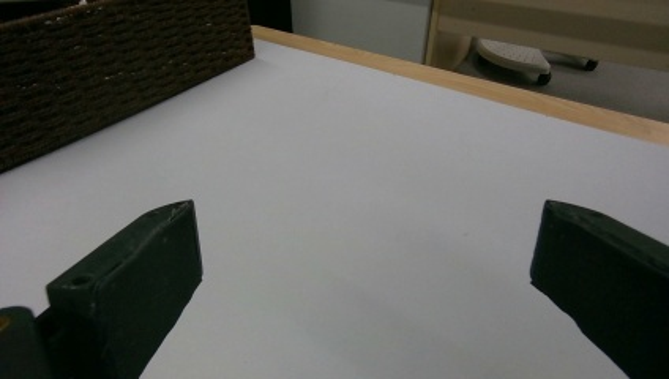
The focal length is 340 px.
how far away is the basket seen at (x=119, y=71) from the camera in this shot
Roughly is fine. Say it as you would aloud.
=> Thirty-nine centimetres
Estimate the distance between the camera and the spot at pixel (x=556, y=185). Roughly is fine. Say it as you would aloud.
=> Thirty-one centimetres
How far is the spot at pixel (x=291, y=103) from where the picture was taken? Roughly is fine. Say it as you would aloud.
=> Forty-three centimetres
what depth is the spot at pixel (x=363, y=128) at
Roughly is fine. Say it as you would aloud.
=> Thirty-eight centimetres
Depth ordering question: the spot at pixel (x=303, y=228) in front of the spot at pixel (x=603, y=16) relative to the camera? Answer yes or no.
=> Yes
